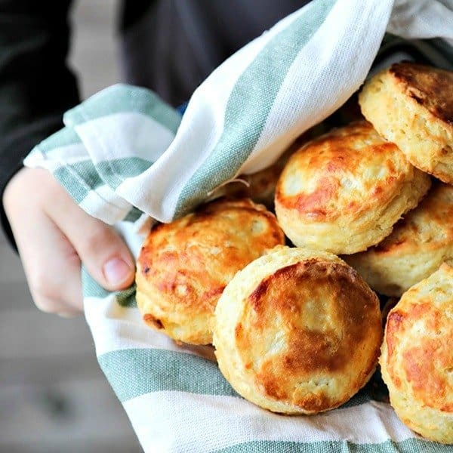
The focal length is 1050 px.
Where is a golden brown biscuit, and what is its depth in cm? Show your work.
Pixel: (297, 331)
Edge pixels: (213, 340), (380, 322)
Apparent span = sqrt((380 - 213)^2 + (340 - 322)^2) = 168 px
Actual span: about 6.5 cm
Depth = focal length * actual span / apparent span = 1050 * 6.5 / 168 = 40.6 cm
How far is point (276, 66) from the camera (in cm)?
44.0
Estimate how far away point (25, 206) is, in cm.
50.1
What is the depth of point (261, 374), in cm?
39.9
